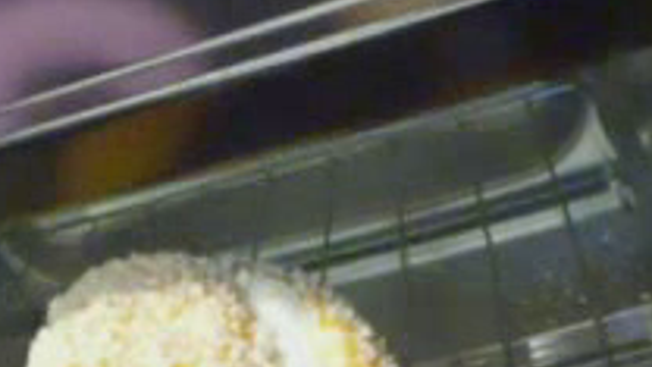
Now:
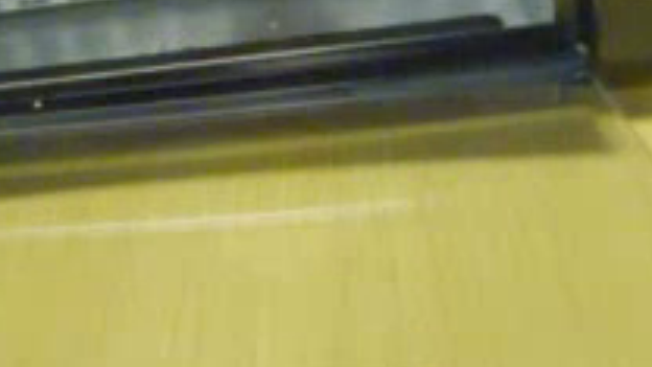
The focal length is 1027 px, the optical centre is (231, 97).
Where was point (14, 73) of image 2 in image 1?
out of view
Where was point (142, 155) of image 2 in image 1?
out of view
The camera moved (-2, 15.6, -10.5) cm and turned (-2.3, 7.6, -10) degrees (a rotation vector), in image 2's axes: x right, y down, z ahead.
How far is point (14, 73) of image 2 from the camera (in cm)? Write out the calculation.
Match in image 1: out of view, so can't triangulate
Depth by eye: about 32.4 cm
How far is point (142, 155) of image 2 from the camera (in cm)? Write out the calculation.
Match in image 1: out of view, so can't triangulate
Depth by eye: about 32.6 cm
